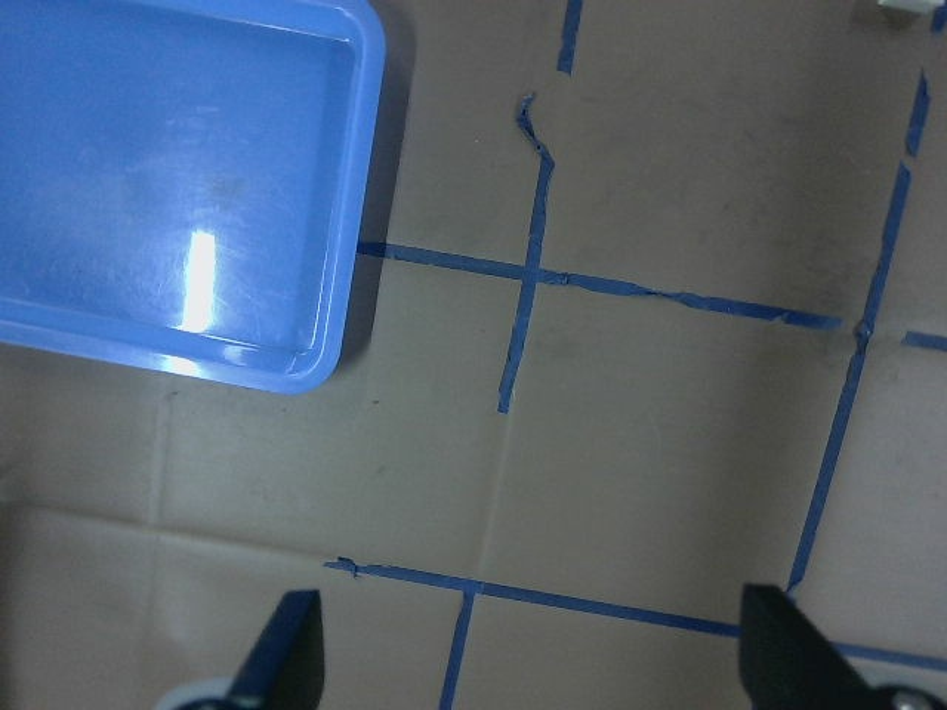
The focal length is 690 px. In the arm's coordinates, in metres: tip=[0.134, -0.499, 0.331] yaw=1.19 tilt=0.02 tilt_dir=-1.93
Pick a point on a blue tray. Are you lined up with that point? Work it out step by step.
Blue tray: pixel (185, 139)
Where the gripper would land: (506, 383)
Gap right in the image: about -0.215 m
Gap up in the image: about 0.174 m
Image right, in the arm's axes = (cos(yaw), sin(yaw)) = (cos(1.19), sin(1.19)) = (0.372, 0.928)
Image up, in the arm's axes = (-sin(yaw), cos(yaw)) = (-0.928, 0.372)
Move = gap right * image right + gap up * image up = -0.215 * (0.372, 0.928) + 0.174 * (-0.928, 0.372) = (-0.241, -0.135) m
Target = tip + move = (0.134, -0.499) + (-0.241, -0.135) = (-0.107, -0.634) m
Length of the move = sqrt((-0.241)^2 + (-0.135)^2) = 0.276 m
Lined up (within 0.02 m)? 0.276 >= 0.02, so no
